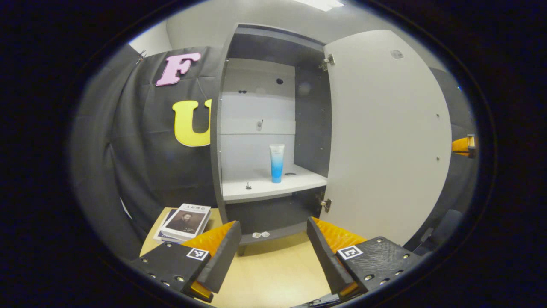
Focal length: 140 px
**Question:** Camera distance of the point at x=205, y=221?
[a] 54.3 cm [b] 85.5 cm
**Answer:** [a]

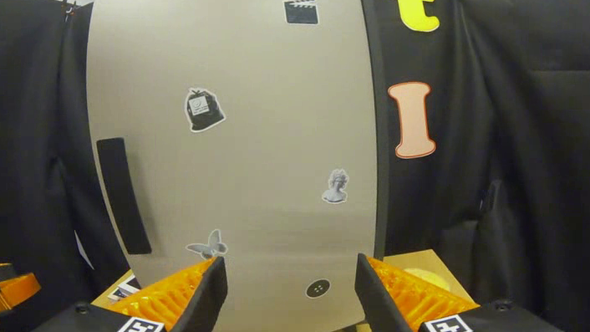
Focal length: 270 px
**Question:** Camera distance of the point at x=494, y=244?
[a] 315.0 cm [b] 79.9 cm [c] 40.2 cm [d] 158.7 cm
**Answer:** [b]

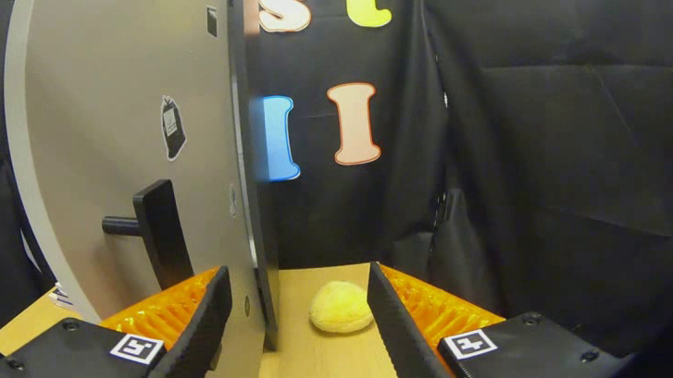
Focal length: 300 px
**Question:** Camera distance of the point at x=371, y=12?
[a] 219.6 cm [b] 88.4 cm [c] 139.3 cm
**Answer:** [b]

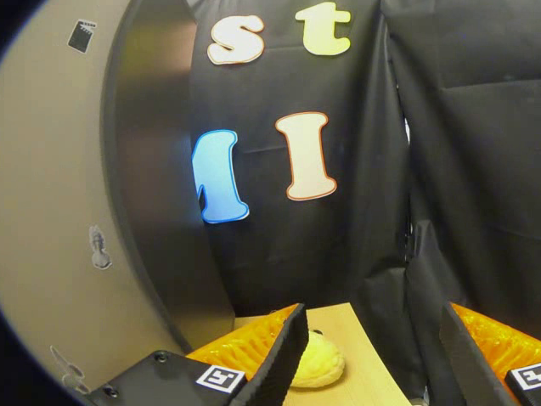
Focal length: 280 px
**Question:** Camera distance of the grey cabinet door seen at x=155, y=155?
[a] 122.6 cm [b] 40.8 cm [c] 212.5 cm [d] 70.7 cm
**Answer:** [b]

